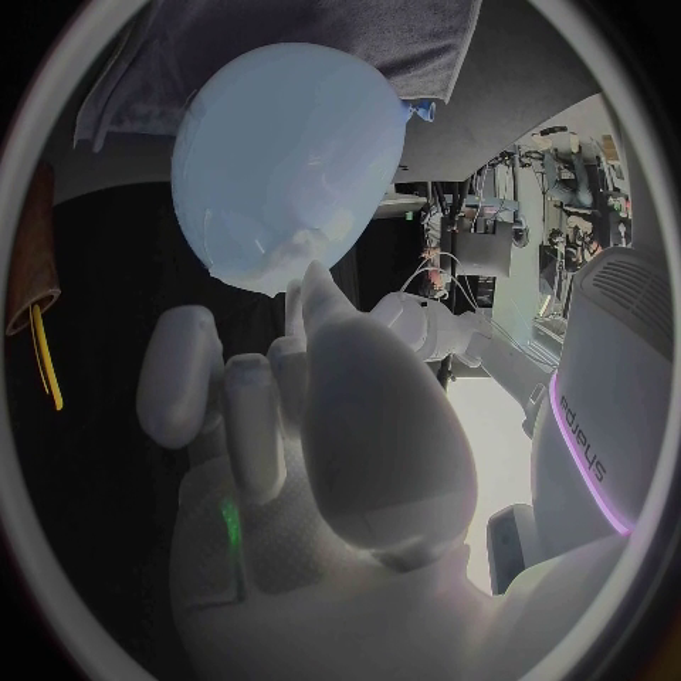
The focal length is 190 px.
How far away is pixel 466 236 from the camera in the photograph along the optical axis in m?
1.127

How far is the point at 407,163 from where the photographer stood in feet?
1.260

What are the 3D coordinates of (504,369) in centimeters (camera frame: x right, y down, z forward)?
(41.7, 5.9, 36.1)

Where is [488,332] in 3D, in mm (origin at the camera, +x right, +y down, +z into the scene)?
(399, -15, 404)

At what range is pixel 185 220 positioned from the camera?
10.2 cm

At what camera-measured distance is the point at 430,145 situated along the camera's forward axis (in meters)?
0.283

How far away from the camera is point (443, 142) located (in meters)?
0.262

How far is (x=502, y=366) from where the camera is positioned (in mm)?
364

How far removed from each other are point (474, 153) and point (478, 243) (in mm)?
1129

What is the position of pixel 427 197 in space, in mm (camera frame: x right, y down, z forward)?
(723, -892, 1240)

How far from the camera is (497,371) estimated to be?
0.377 metres

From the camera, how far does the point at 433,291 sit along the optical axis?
1.730 metres

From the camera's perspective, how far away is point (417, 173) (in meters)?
0.449
